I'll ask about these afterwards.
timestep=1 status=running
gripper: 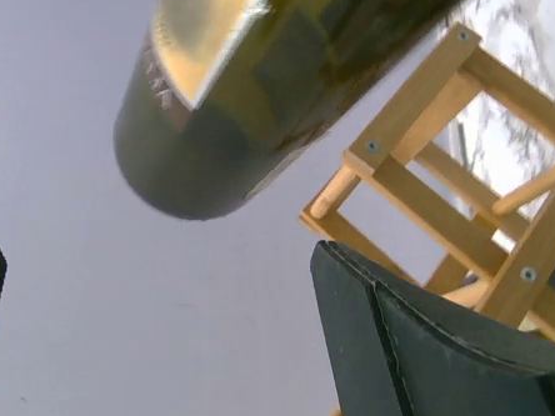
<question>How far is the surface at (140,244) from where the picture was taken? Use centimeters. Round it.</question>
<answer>59 cm, roughly.</answer>
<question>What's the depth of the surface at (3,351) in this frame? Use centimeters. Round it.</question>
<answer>Roughly 54 cm from the viewpoint.</answer>
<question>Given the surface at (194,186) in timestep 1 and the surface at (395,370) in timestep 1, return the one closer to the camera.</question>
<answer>The surface at (395,370) in timestep 1.</answer>
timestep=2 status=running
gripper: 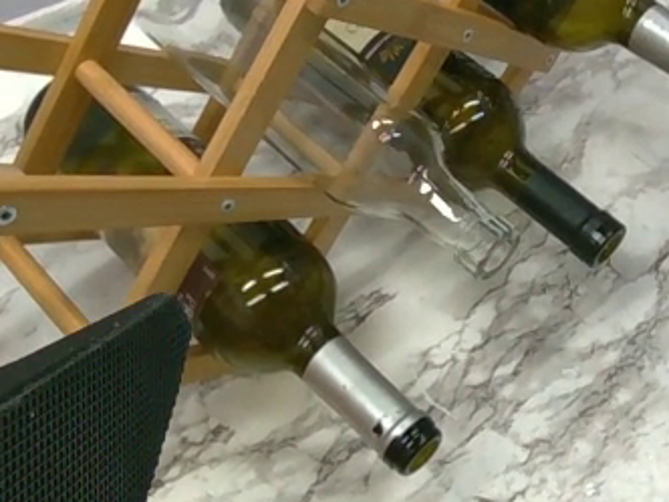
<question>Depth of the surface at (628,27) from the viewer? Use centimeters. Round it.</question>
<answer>Somewhere near 43 cm.</answer>
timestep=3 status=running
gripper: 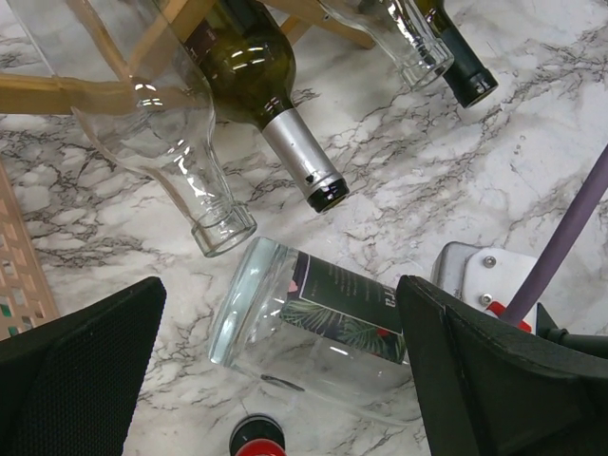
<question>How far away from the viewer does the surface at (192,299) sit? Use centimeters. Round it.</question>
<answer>Around 33 cm.</answer>
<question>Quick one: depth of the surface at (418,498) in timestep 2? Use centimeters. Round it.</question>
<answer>Approximately 47 cm.</answer>
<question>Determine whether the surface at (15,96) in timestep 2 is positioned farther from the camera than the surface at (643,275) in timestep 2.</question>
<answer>Yes.</answer>
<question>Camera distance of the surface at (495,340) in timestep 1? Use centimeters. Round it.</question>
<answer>The camera is 9 cm from the surface at (495,340) in timestep 1.</answer>
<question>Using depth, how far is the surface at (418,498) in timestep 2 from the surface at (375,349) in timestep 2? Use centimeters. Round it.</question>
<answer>~9 cm</answer>
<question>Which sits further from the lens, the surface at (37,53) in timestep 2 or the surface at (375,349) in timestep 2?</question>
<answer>The surface at (375,349) in timestep 2, it's more distant.</answer>
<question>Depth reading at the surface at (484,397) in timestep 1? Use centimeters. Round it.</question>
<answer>I'd estimate 8 cm.</answer>
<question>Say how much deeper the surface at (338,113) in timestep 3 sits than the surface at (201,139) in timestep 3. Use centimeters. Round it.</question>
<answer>18 cm, approximately.</answer>
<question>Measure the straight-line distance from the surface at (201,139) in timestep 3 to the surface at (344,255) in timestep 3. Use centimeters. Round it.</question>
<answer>I'd say 18 cm.</answer>
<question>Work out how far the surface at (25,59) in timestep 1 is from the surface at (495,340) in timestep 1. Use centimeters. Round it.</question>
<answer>About 64 cm.</answer>
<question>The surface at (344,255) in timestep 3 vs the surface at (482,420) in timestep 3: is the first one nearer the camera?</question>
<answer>No.</answer>
